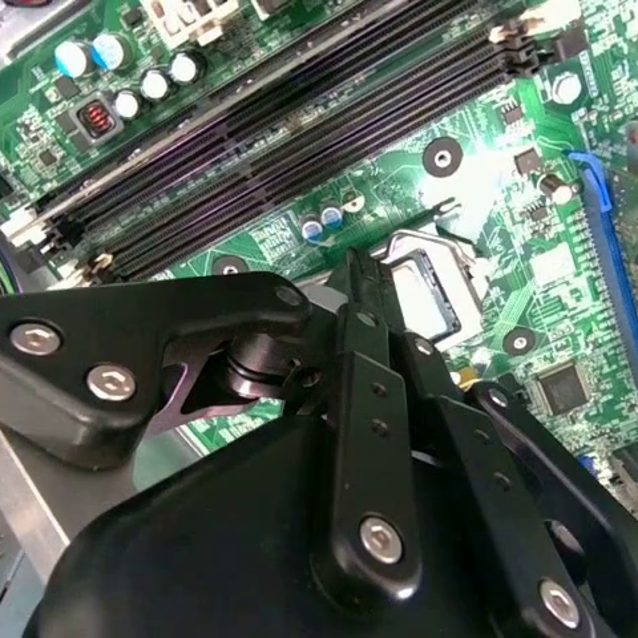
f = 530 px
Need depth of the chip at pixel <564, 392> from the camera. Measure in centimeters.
I'd say 20.0 cm.
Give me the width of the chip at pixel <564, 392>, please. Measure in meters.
Just about 0.015 m.
